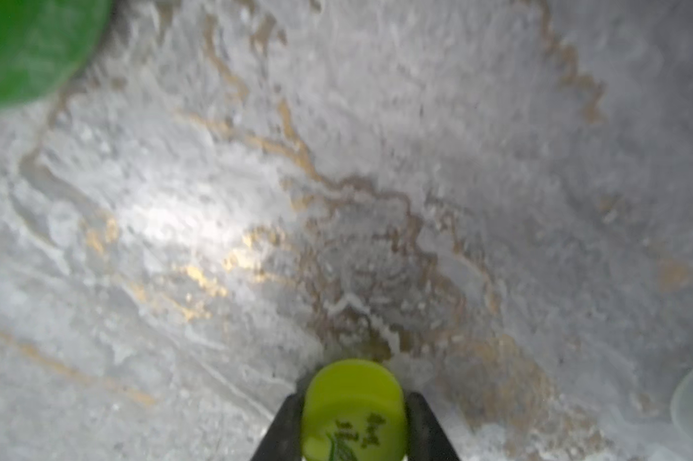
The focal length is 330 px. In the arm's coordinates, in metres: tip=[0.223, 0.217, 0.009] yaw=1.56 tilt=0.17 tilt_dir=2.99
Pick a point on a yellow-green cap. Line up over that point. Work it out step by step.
Yellow-green cap: pixel (353, 434)
Spot straight below the gripper: (359, 414)
Offset right in the image ≈ -0.002 m
Offset up in the image ≈ 0.007 m (measured in the arm's xy plane; from this camera angle, the point appears below the landing spot)
Image right, in the arm's axes = (cos(yaw), sin(yaw)) = (cos(1.56), sin(1.56)) = (0.011, 1.000)
Image up, in the arm's axes = (-sin(yaw), cos(yaw)) = (-1.000, 0.011)
Move = offset right · image right + offset up · image up = -0.002 · (0.011, 1.000) + 0.007 · (-1.000, 0.011) = (-0.007, -0.002) m
New position = tip + move = (0.223, 0.217) + (-0.007, -0.002) = (0.216, 0.215) m
Length of the move = √((-0.007)² + (-0.002)²) = 0.007 m
Lined up before the move (within 0.02 m)? 0.007 < 0.02, so yes
